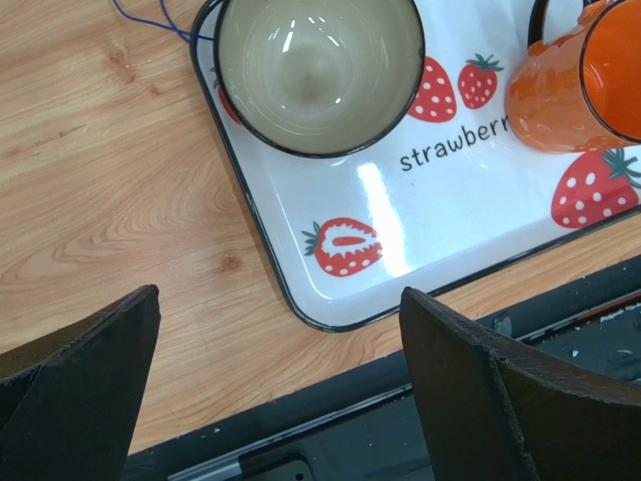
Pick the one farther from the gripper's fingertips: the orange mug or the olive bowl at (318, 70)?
the orange mug
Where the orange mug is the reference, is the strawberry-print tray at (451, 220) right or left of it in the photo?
left
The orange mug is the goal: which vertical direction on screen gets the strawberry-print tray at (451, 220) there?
up
